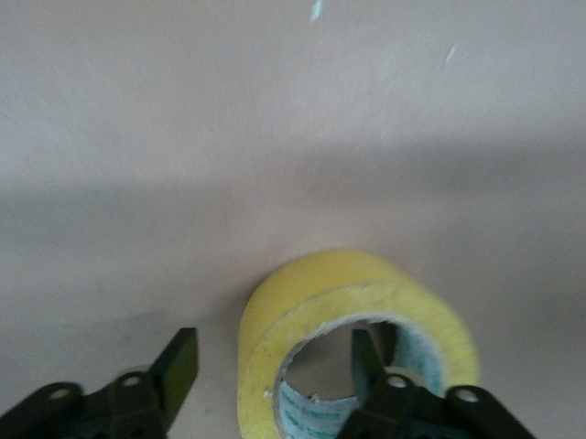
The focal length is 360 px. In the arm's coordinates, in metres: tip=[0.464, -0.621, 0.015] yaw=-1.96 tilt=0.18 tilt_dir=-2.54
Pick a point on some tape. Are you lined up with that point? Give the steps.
Tape: at (326, 290)
Going straight down, the gripper lands at: (273, 357)
Offset right in the image ≈ 0.020 m
Offset up in the image ≈ 0.040 m
Image right, in the arm's axes = (cos(yaw), sin(yaw)) = (cos(-1.96), sin(-1.96)) = (-0.379, -0.925)
Image up, in the arm's axes = (-sin(yaw), cos(yaw)) = (0.925, -0.379)
Move = offset right · image right + offset up · image up = 0.020 · (-0.379, -0.925) + 0.040 · (0.925, -0.379) = (0.029, -0.034) m
Target = tip + move = (0.464, -0.621) + (0.029, -0.034) = (0.493, -0.655) m
Length of the move = √(0.029² + (-0.034)²) = 0.045 m
Lined up (within 0.02 m)? 0.045 ≥ 0.02, so no
